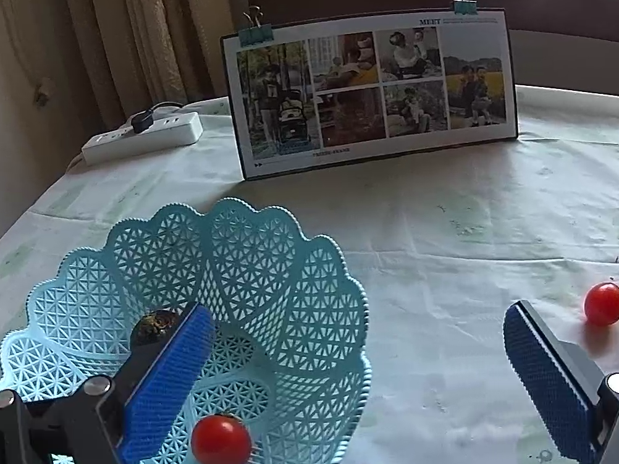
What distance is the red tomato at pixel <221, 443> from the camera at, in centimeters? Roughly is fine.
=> Maybe 14 centimeters.
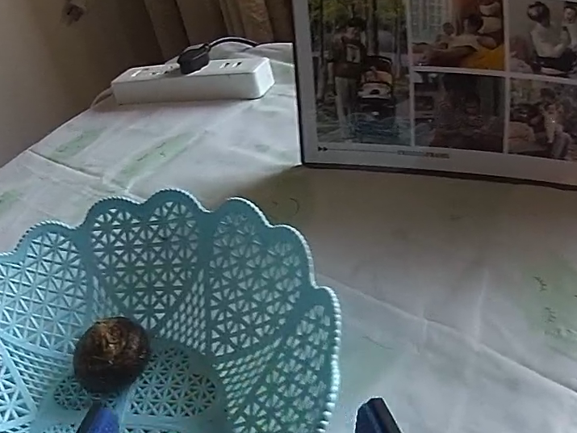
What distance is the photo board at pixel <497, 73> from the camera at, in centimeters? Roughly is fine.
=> Maybe 27 centimeters.
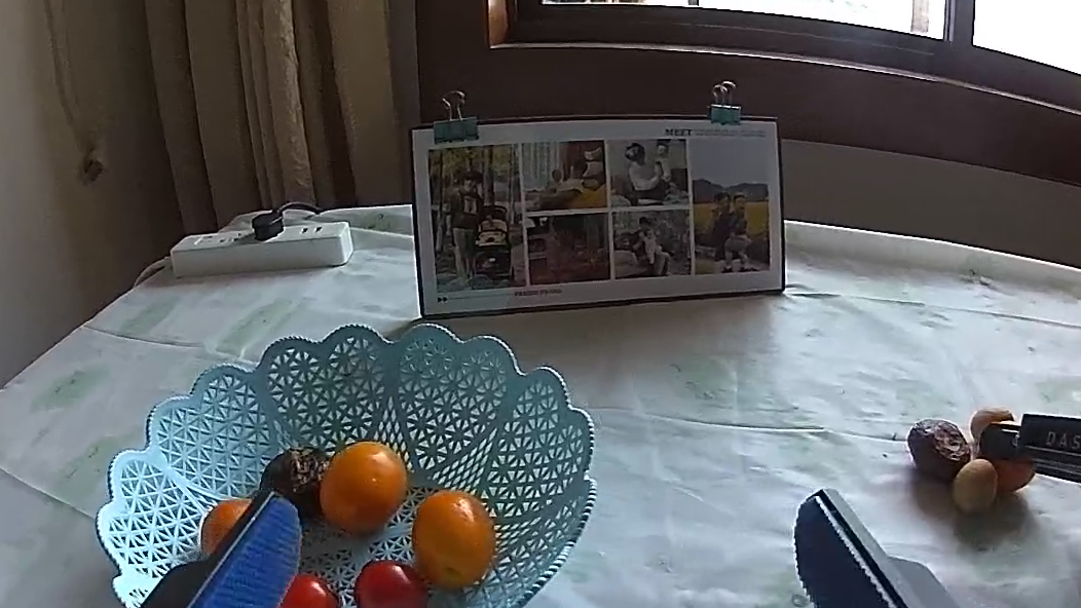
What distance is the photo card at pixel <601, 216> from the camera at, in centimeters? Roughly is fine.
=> Maybe 48 centimeters.
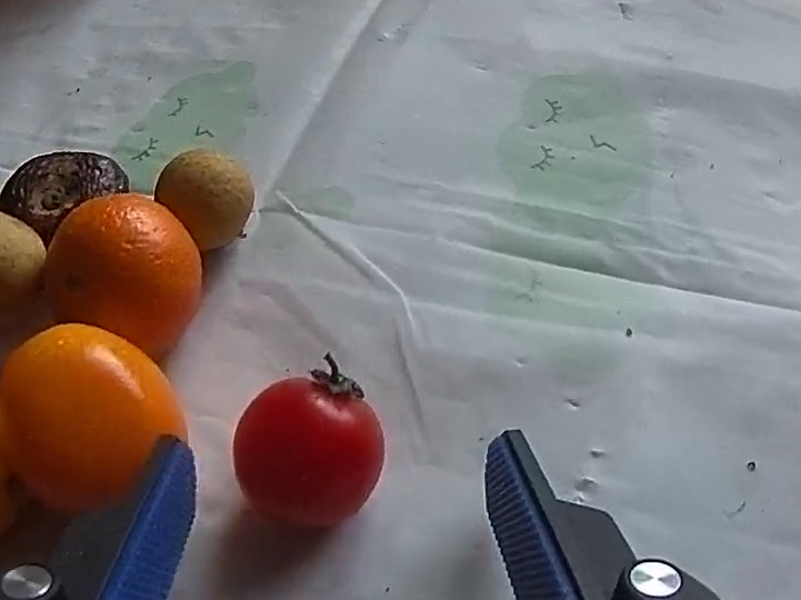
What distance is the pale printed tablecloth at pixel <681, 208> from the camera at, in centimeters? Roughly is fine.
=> Maybe 17 centimeters.
